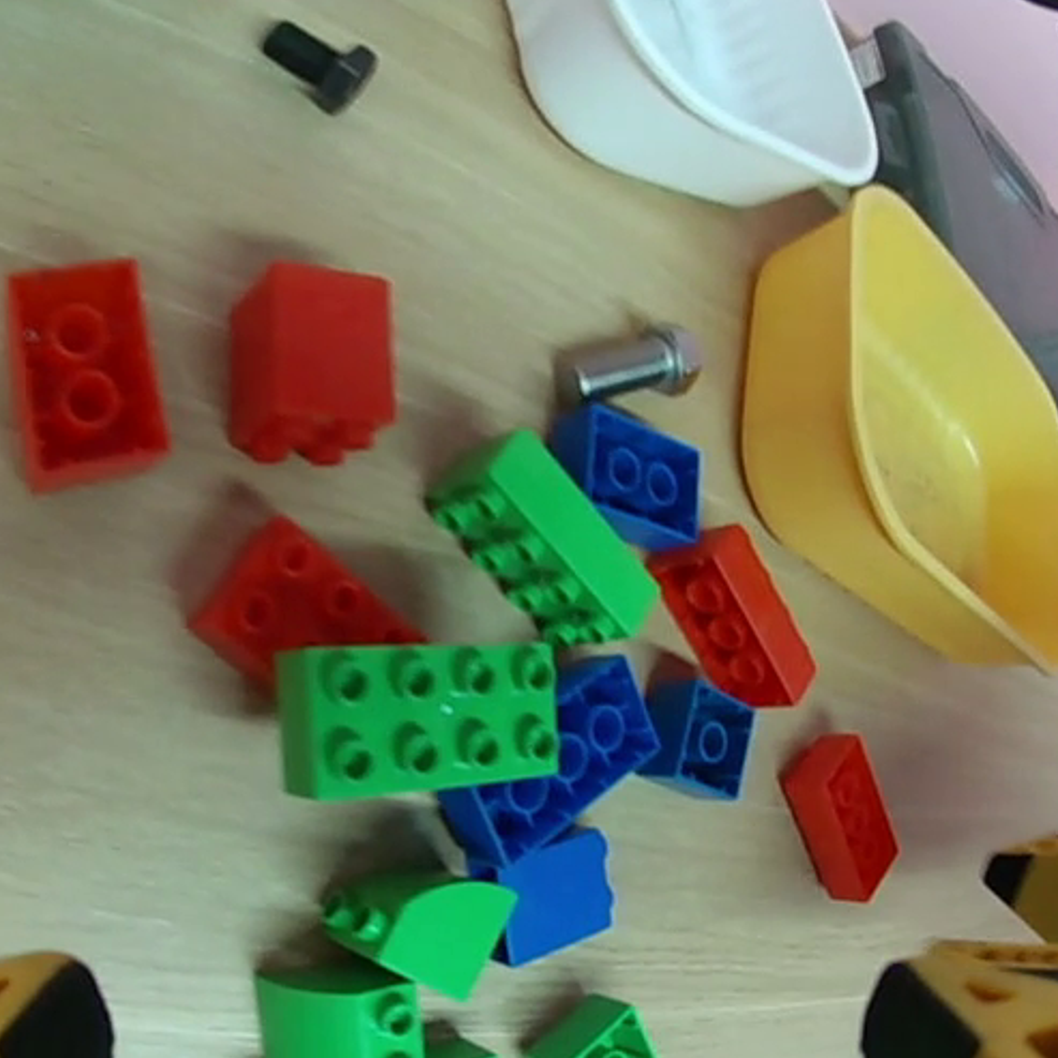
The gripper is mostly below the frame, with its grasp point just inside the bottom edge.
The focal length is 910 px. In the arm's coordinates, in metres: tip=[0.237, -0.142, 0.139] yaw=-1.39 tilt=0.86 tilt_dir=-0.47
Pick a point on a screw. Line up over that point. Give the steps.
Screw: at (338, 78)
Where the gripper would land: (162, 862)
Error right in the image ~ 0.026 m
Error up in the image ~ 0.215 m
Image right, in the arm's axes = (cos(yaw), sin(yaw)) = (cos(-1.39), sin(-1.39)) = (0.180, -0.984)
Image up, in the arm's axes = (-sin(yaw), cos(yaw)) = (0.984, 0.180)
Move = error right * image right + error up * image up = 0.026 * (0.180, -0.984) + 0.215 * (0.984, 0.180) = (0.216, 0.013) m
Target = tip + move = (0.237, -0.142) + (0.216, 0.013) = (0.453, -0.129) m
Distance to move = sqrt(0.216**2 + 0.013**2) = 0.216 m
Already lined up (within 0.02 m)? 0.216 >= 0.02, so no
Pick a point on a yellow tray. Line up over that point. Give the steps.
Yellow tray: at (904, 449)
Where the gripper would land: (162, 862)
Error right in the image ~ 0.344 m
Error up in the image ~ 0.166 m
Image right, in the arm's axes = (cos(yaw), sin(yaw)) = (cos(-1.39), sin(-1.39)) = (0.180, -0.984)
Image up, in the arm's axes = (-sin(yaw), cos(yaw)) = (0.984, 0.180)
Move = error right * image right + error up * image up = 0.344 * (0.180, -0.984) + 0.166 * (0.984, 0.180) = (0.225, -0.309) m
Target = tip + move = (0.237, -0.142) + (0.225, -0.309) = (0.462, -0.451) m
Distance to move = sqrt(0.225**2 + (-0.309)**2) = 0.382 m
Already lined up (within 0.02 m)? 0.382 >= 0.02, so no
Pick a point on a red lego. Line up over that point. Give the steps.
Red lego: at (86, 400)
Where the gripper would land: (162, 862)
Error right in the image ~ -0.028 m
Error up in the image ~ 0.103 m
Image right, in the arm's axes = (cos(yaw), sin(yaw)) = (cos(-1.39), sin(-1.39)) = (0.180, -0.984)
Image up, in the arm's axes = (-sin(yaw), cos(yaw)) = (0.984, 0.180)
Move = error right * image right + error up * image up = -0.028 * (0.180, -0.984) + 0.103 * (0.984, 0.180) = (0.096, 0.046) m
Target = tip + move = (0.237, -0.142) + (0.096, 0.046) = (0.333, -0.096) m
Distance to move = sqrt(0.096**2 + 0.046**2) = 0.106 m
Already lined up (within 0.02 m)? 0.106 >= 0.02, so no
